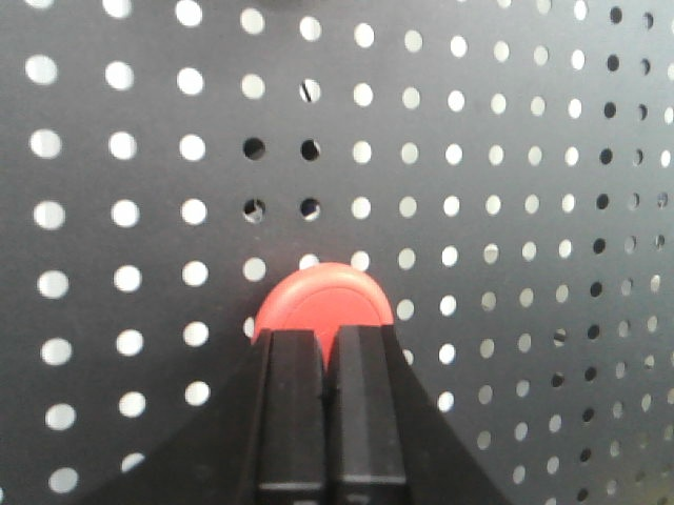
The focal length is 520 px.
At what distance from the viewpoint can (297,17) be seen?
13.9 cm

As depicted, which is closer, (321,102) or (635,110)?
(321,102)

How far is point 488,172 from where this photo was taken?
17.0cm

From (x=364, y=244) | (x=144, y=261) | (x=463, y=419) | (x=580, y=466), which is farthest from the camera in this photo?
(x=580, y=466)

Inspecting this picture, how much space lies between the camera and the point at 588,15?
17.6 centimetres

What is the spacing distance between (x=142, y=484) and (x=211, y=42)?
0.105 m

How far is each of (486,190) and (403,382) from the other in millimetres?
97

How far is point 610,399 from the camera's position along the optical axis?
20.3cm

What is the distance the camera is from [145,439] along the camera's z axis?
0.138m

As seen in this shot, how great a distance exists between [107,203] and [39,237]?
0.055 feet

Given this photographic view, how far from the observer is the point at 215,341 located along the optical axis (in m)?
0.143

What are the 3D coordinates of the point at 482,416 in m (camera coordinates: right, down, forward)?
(0.054, 0.064, 0.180)

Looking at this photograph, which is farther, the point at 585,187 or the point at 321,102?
the point at 585,187

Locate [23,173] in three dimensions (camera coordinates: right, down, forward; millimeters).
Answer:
(-69, -13, 120)

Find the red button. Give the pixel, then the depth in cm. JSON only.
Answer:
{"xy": [321, 300], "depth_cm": 13.1}

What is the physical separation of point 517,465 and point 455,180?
108 mm

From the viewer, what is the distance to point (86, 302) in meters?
0.129

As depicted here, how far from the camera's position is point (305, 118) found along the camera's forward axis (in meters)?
0.144
